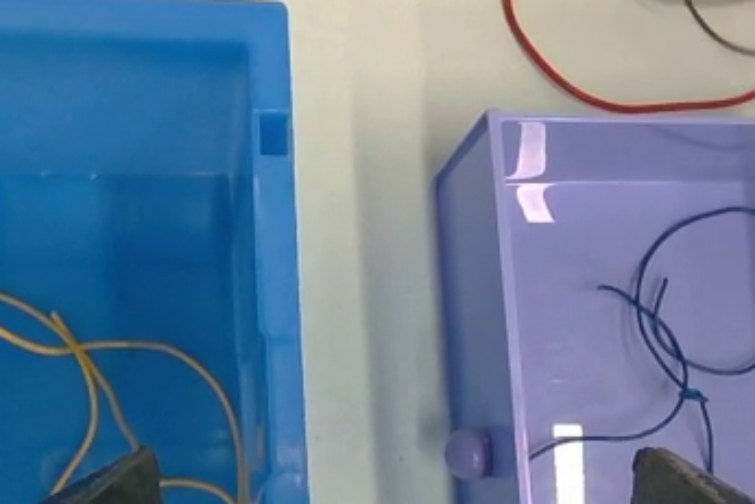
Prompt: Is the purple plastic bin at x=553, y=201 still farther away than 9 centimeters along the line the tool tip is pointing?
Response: Yes

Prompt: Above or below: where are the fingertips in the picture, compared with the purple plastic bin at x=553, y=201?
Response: The fingertips appear below the purple plastic bin at x=553, y=201 in the picture.

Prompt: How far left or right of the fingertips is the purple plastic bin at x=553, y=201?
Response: The lateral move that lines the hand up with the purple plastic bin at x=553, y=201 is 6.5 centimeters to the right.

